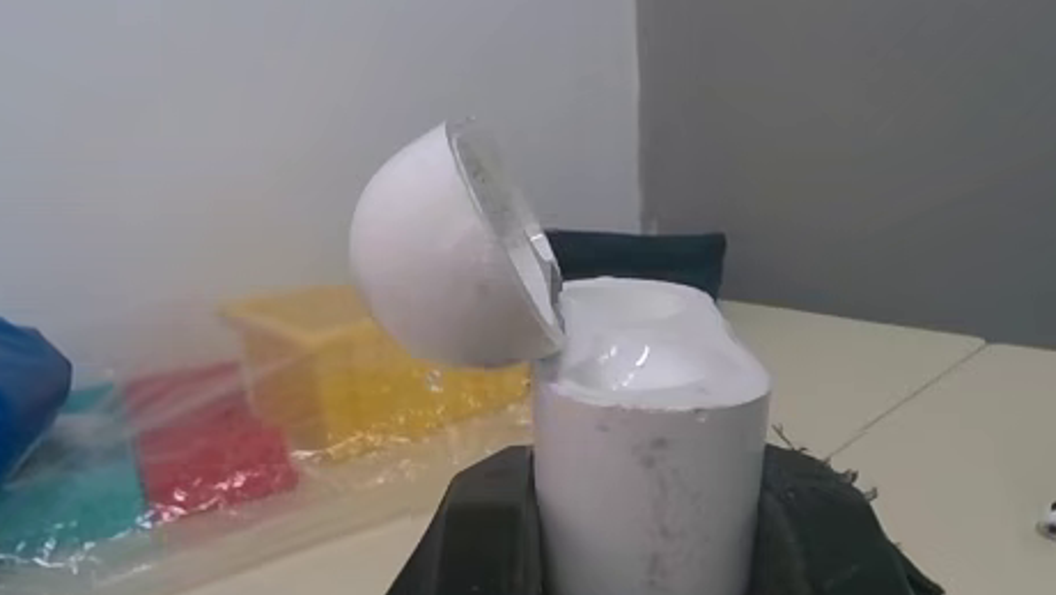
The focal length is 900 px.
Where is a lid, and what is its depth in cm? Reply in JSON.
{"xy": [444, 274], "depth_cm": 7.1}
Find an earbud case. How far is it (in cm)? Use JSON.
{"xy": [648, 497], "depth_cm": 7.4}
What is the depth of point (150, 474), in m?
0.441
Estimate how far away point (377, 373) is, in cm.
51.8
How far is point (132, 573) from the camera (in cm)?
38.7
